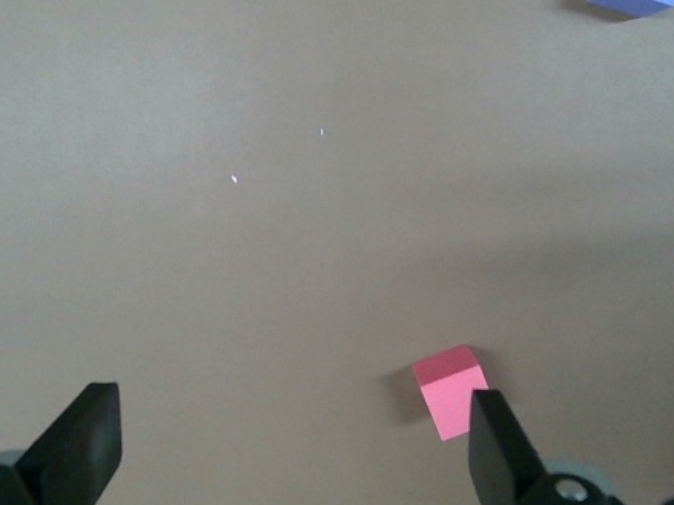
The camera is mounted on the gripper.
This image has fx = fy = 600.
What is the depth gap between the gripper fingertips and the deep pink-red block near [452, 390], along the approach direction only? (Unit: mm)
388 mm
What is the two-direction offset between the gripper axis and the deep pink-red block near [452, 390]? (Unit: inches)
4.8 in to the right, 6.3 in down
